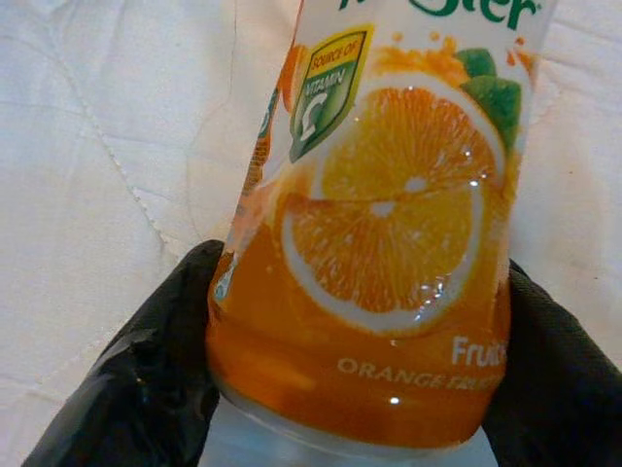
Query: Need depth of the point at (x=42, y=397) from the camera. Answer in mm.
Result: about 98 millimetres
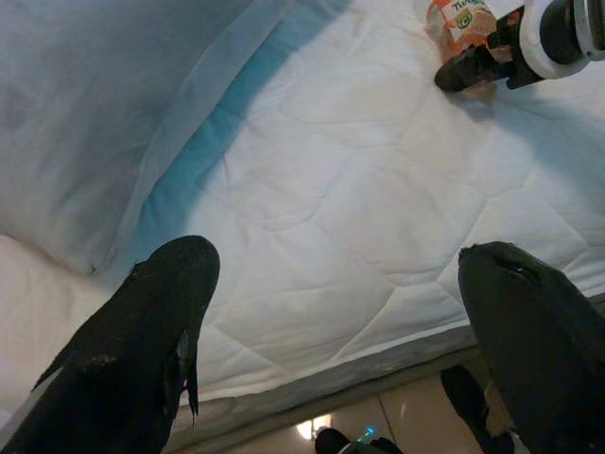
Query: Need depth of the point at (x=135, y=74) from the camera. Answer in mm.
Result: about 226 millimetres
